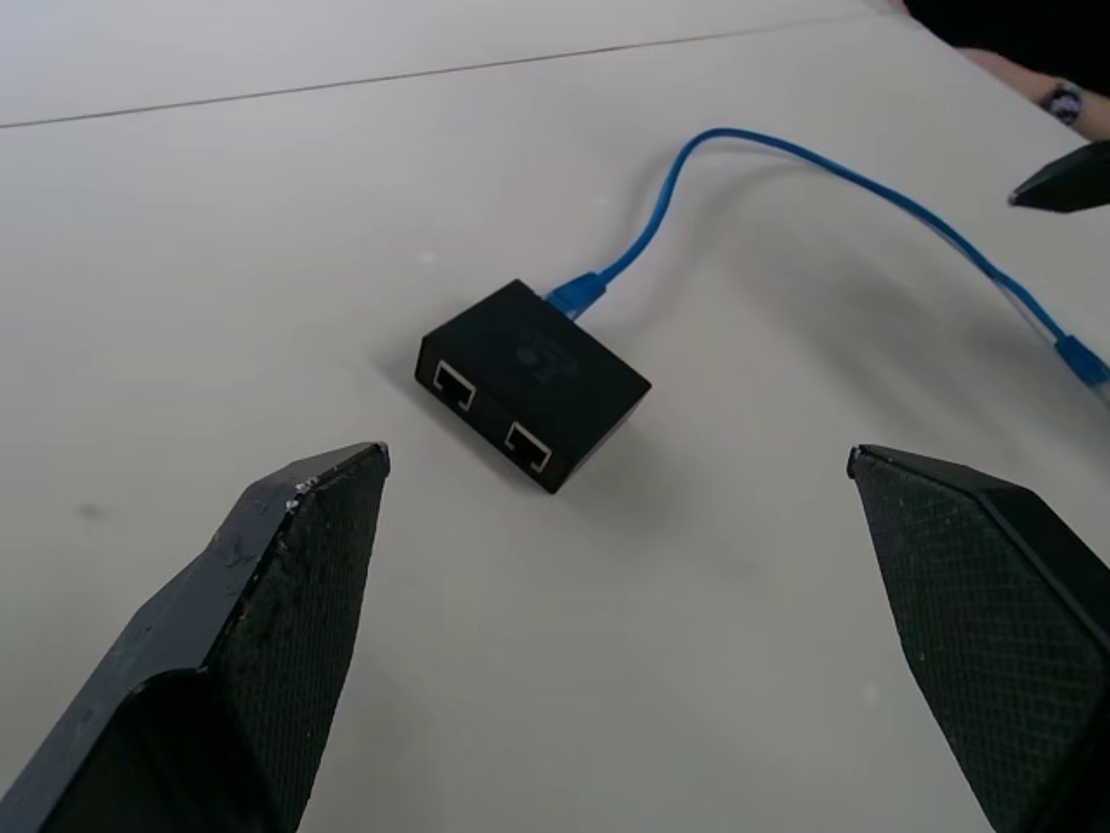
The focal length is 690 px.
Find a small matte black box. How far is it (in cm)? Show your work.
Pixel: (526, 377)
Edge pixels: (456, 317), (603, 441)
Size in the image = √((603 - 456)² + (441 - 317)²) = 192 px
Physical size ≈ 5.0 cm
Depth = focal length · physical size / size in the image = 690 · 5.0 / 192 = 18.0 cm
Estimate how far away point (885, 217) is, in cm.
33.1
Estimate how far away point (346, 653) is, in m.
0.082
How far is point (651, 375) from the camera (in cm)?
21.2
